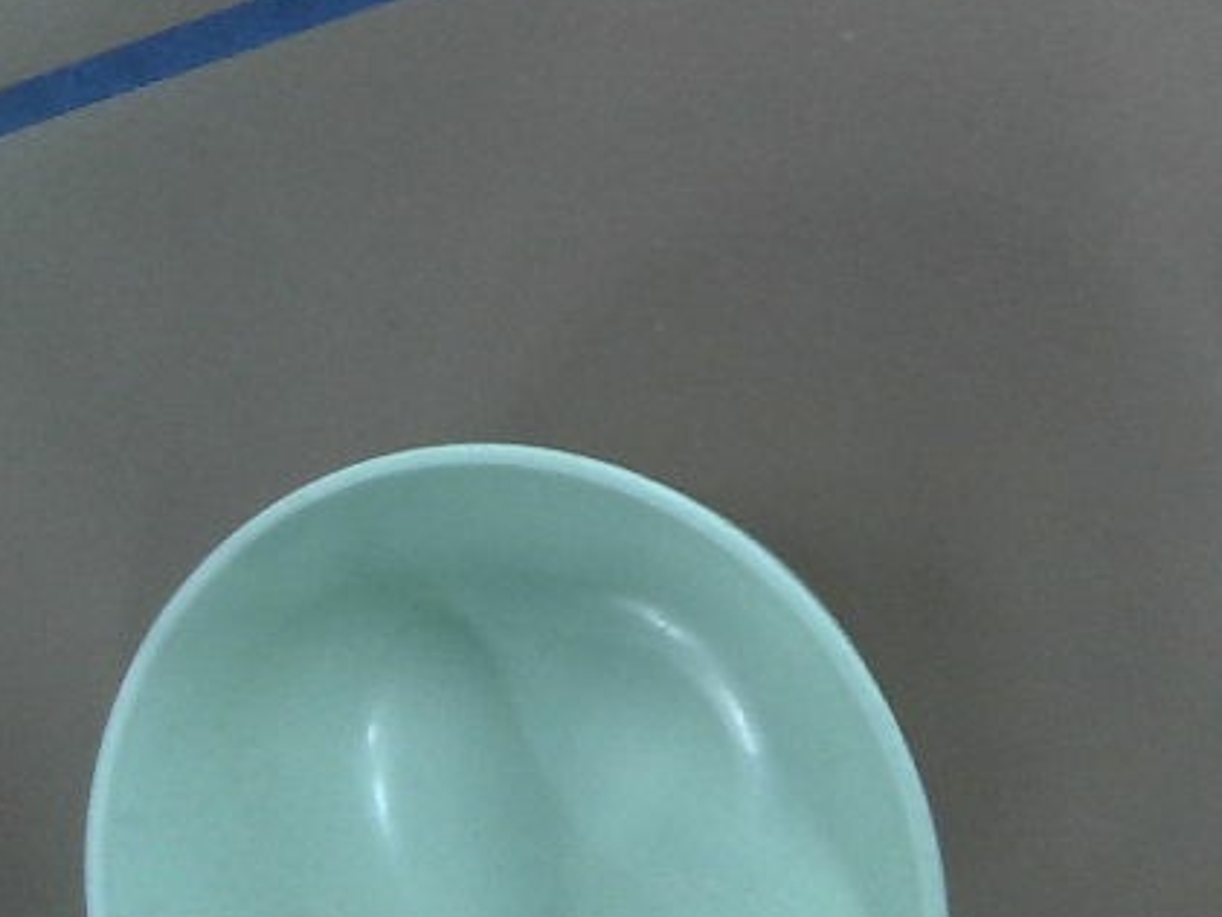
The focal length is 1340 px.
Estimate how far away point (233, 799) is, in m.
0.231
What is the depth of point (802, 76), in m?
0.249
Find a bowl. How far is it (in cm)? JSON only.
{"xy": [486, 712], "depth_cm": 24.6}
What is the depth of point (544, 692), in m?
0.244
